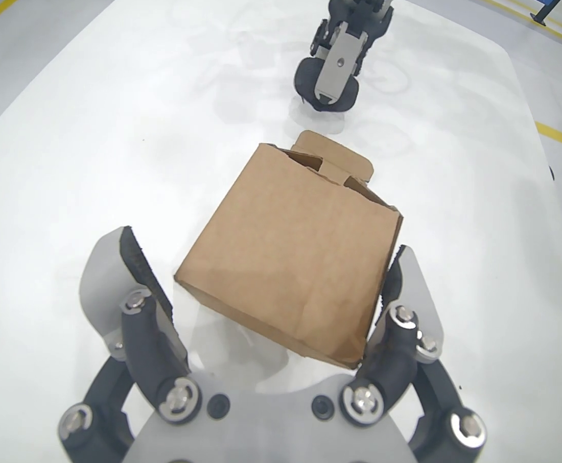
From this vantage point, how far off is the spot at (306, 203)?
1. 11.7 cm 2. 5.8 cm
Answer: 1
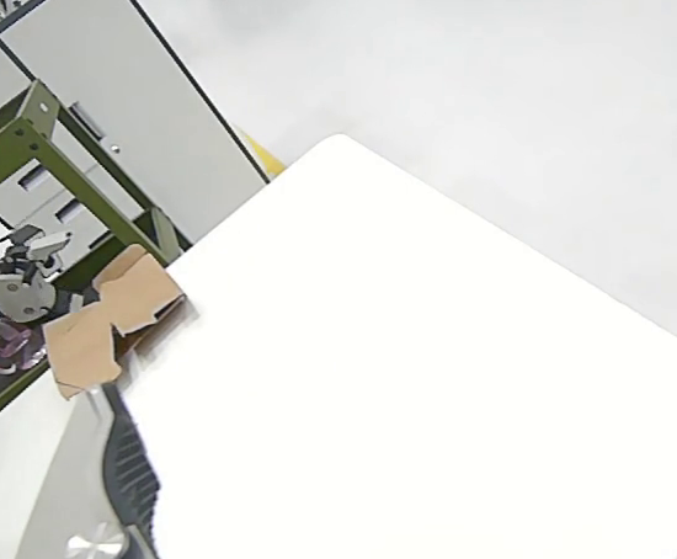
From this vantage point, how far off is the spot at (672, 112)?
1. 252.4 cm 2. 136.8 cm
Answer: 2
